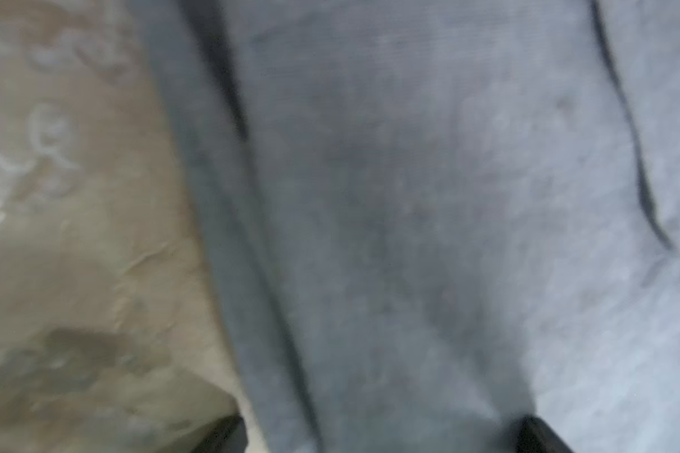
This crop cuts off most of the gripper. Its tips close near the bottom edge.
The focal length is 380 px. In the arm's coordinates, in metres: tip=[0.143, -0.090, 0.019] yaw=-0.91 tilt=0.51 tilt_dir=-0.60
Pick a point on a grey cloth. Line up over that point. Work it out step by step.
Grey cloth: at (497, 68)
Where the gripper would land: (352, 400)
Error right in the picture ≈ 0.018 m
Error up in the picture ≈ 0.081 m
Picture right, in the arm's axes = (cos(yaw), sin(yaw)) = (cos(-0.91), sin(-0.91)) = (0.614, -0.790)
Picture up, in the arm's axes = (-sin(yaw), cos(yaw)) = (0.790, 0.614)
Move = error right · picture right + error up · picture up = 0.018 · (0.614, -0.790) + 0.081 · (0.790, 0.614) = (0.075, 0.036) m
Target = tip + move = (0.143, -0.090) + (0.075, 0.036) = (0.218, -0.054) m
Length of the move = √(0.075² + 0.036²) = 0.083 m
Lined up before moving (within 0.02 m)? 0.083 ≥ 0.02, so no
